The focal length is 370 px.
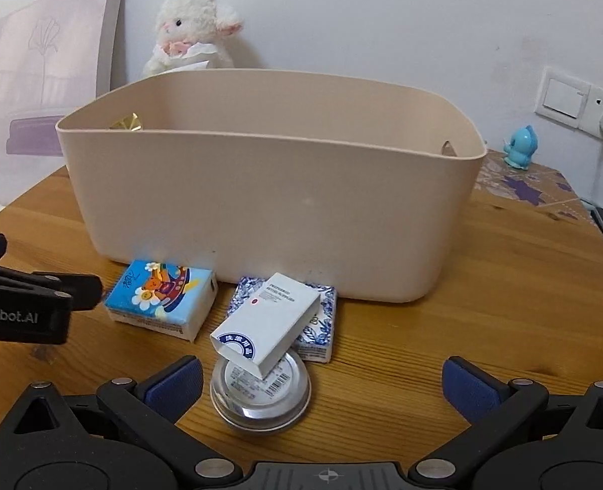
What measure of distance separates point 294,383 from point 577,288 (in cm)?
28.3

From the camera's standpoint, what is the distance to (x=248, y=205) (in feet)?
0.678

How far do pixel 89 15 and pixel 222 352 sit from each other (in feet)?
2.420

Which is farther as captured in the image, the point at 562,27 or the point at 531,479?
the point at 562,27

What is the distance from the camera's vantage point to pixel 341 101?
1.154 ft

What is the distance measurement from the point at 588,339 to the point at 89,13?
35.64 inches

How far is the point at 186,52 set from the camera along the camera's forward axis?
511 millimetres

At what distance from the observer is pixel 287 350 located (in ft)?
0.633

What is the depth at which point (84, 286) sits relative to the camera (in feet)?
0.552

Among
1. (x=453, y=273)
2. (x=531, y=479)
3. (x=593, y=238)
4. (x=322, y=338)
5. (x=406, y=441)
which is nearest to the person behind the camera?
(x=531, y=479)

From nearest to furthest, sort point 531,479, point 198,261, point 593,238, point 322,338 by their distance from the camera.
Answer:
point 531,479 → point 322,338 → point 198,261 → point 593,238

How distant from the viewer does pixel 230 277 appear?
249 mm

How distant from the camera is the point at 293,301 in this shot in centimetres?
20.4

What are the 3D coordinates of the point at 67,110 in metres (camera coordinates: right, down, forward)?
(-0.489, -0.289, 0.640)

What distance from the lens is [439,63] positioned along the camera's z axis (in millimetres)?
523

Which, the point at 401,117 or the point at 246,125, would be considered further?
the point at 246,125

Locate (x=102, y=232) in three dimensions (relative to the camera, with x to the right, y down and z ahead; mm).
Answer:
(-146, -11, 250)

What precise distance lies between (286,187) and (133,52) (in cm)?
67.0

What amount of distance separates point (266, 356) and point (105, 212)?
152 mm

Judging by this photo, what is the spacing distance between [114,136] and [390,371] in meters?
0.212

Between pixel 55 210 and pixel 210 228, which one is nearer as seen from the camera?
pixel 210 228

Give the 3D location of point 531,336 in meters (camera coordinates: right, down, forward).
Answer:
(0.169, 0.065, 0.235)

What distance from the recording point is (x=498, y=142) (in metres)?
0.560
